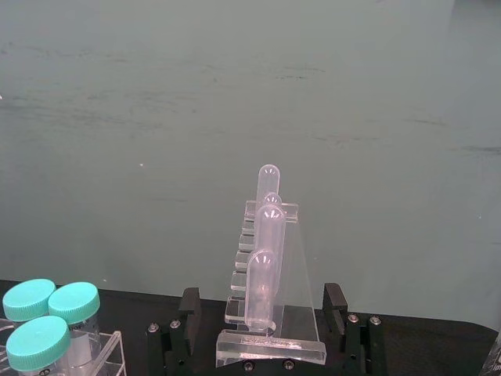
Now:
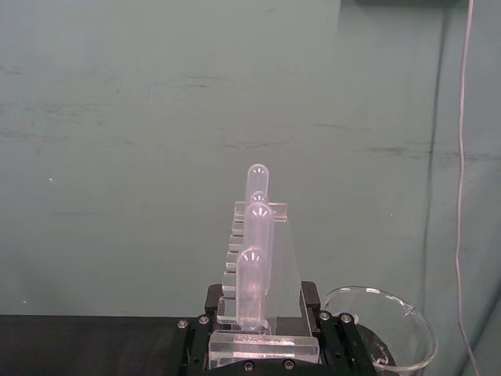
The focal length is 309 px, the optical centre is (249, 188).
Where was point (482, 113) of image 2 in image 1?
out of view
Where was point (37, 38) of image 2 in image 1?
[144, 27]
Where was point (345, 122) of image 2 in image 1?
[443, 119]
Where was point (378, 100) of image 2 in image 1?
[482, 97]
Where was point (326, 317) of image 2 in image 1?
on the gripper
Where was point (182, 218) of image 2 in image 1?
hidden
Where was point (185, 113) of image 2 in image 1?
[279, 104]
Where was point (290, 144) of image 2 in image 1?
[381, 140]
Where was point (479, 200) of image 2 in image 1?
out of view
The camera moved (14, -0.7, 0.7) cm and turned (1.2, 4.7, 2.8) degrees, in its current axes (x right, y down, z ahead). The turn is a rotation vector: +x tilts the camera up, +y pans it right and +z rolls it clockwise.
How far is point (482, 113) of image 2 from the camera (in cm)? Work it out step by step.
Match in image 1: out of view, so can't triangulate
Depth by eye ~ 68.7 cm
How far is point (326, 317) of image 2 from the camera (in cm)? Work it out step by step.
Match in image 1: it moves with the camera, so can't triangulate
Depth by eye ~ 13.7 cm
